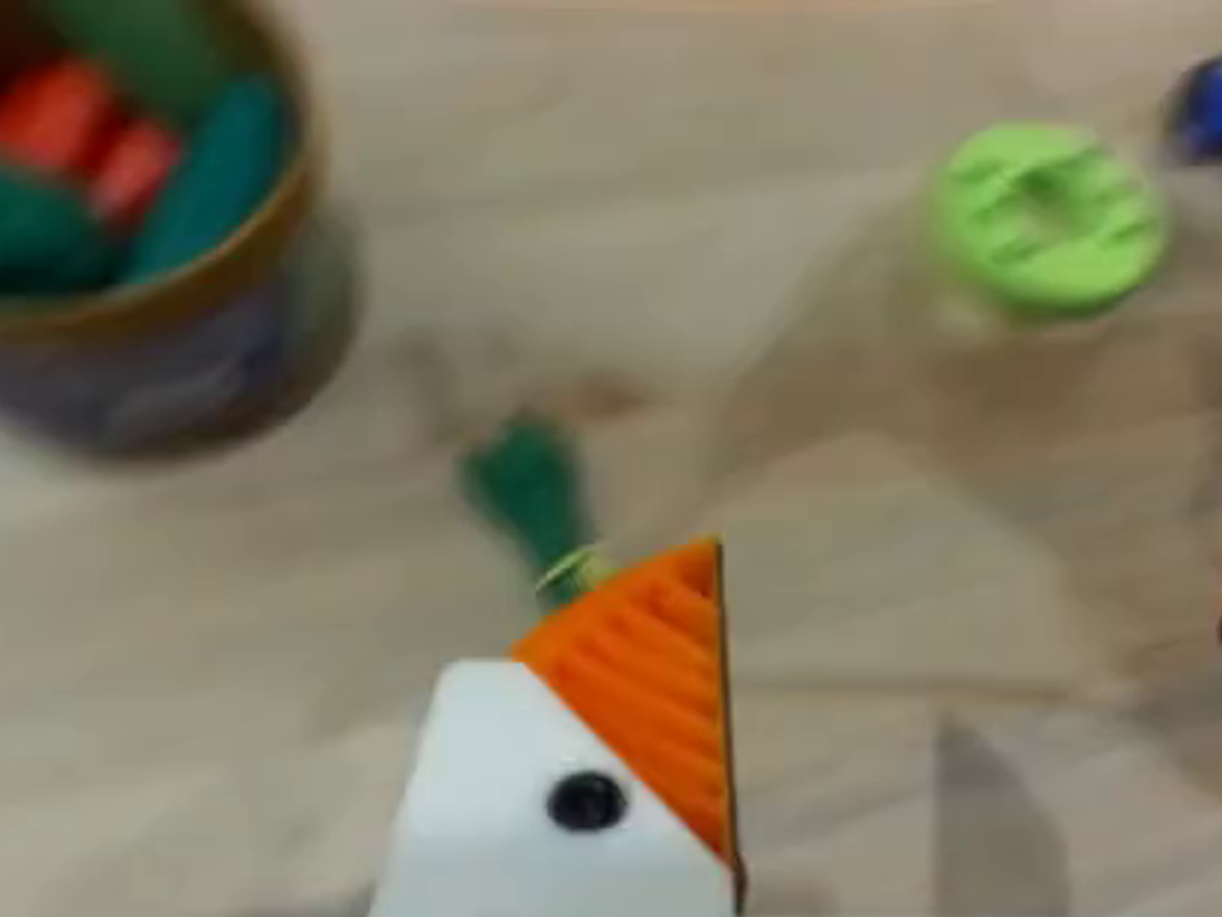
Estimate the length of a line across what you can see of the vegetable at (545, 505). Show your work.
True size: about 3.1 cm
Opposite edges: (503, 533), (580, 483)
Size in the image = sqrt((580 - 503)^2 + (533 - 483)^2) = 92 px
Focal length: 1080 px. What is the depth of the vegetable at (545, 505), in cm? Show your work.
Distance from the camera = focal length * true size / size in the image = 1080 * 3.1 / 92 = 36.4 cm
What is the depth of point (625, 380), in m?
0.380
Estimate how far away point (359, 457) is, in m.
0.357
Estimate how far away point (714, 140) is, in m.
0.418
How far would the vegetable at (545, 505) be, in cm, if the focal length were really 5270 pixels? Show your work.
Distance from the camera = focal length * true size / size in the image = 5270 * 3.1 / 92 = 177.6 cm
